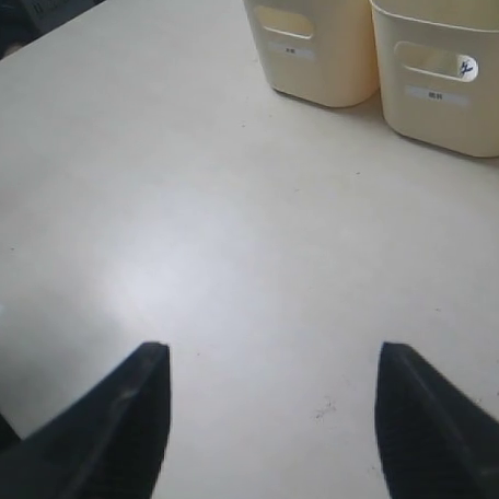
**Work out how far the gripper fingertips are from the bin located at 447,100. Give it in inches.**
~17.5 inches

